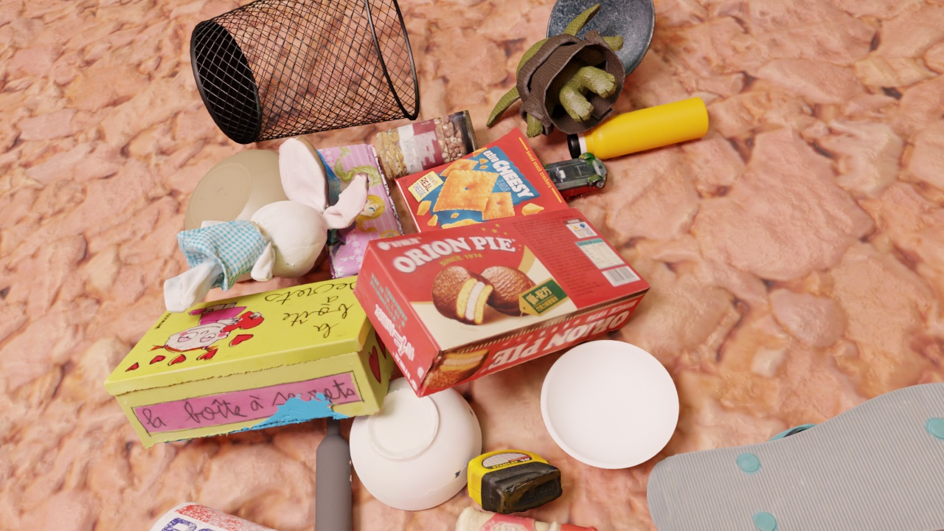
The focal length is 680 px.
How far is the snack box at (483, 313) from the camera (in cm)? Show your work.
Endpoints: (374, 329), (614, 248)
True size: about 21.3 cm
Size in pixels = sqrt((614 - 374)^2 + (329 - 248)^2) = 253 px
Distance = focal length * true size / size in pixels = 680 * 21.3 / 253 = 57.2 cm
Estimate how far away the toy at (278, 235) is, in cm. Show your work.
Endpoints: (168, 311), (326, 173)
True size: about 19.5 cm
Size in pixels = sqrt((326 - 168)^2 + (311 - 173)^2) = 210 px
Distance = focal length * true size / size in pixels = 680 * 19.5 / 210 = 63.1 cm
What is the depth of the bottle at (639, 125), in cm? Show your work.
Endpoints: (568, 147), (708, 115)
True size: about 15.4 cm
Size in pixels = sqrt((708 - 568)^2 + (147 - 115)^2) = 144 px
Distance = focal length * true size / size in pixels = 680 * 15.4 / 144 = 72.7 cm
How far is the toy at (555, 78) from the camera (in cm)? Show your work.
Endpoints: (488, 126), (622, 37)
True size: about 17.4 cm
Size in pixels = sqrt((622 - 488)^2 + (126 - 37)^2) = 161 px
Distance = focal length * true size / size in pixels = 680 * 17.4 / 161 = 73.5 cm
